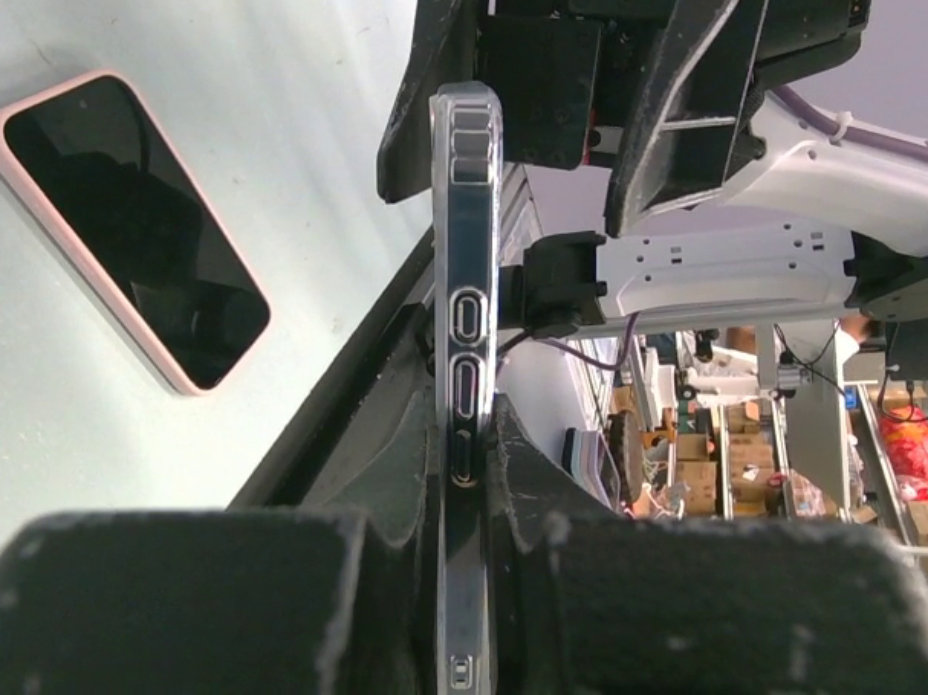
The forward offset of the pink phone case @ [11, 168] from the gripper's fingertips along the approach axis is 12 centimeters.
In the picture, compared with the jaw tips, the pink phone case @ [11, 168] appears higher.
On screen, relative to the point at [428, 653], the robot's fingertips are higher.
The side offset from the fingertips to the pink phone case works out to 18 centimeters left.
